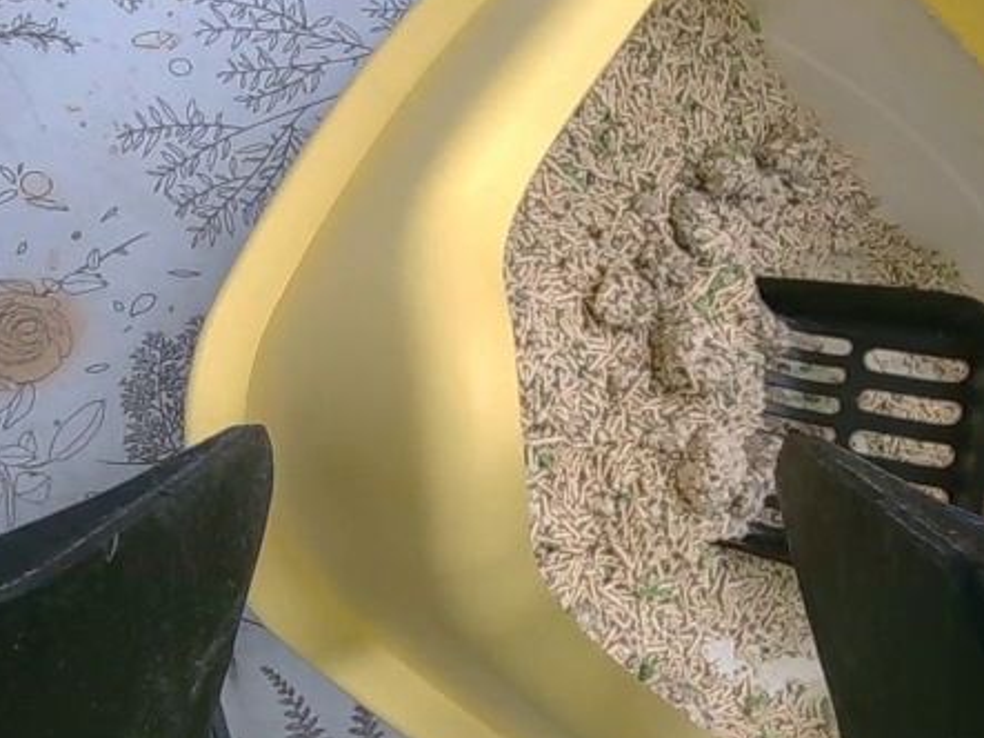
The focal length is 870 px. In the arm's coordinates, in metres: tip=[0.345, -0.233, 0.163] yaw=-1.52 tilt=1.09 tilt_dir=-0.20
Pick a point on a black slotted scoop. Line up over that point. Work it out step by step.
Black slotted scoop: at (889, 372)
Spot straight below the gripper: (525, 451)
Error right in the picture ~ 0.182 m
Error up in the picture ~ 0.034 m
Picture right, in the arm's axes = (cos(yaw), sin(yaw)) = (cos(-1.52), sin(-1.52)) = (0.051, -0.999)
Picture up, in the arm's axes = (-sin(yaw), cos(yaw)) = (0.999, 0.051)
Move = error right * picture right + error up * picture up = 0.182 * (0.051, -0.999) + 0.034 * (0.999, 0.051) = (0.043, -0.180) m
New position = tip + move = (0.345, -0.233) + (0.043, -0.180) = (0.388, -0.413) m
Distance to move = sqrt(0.043**2 + (-0.180)**2) = 0.185 m
Already lined up (within 0.02 m)? 0.185 >= 0.02, so no
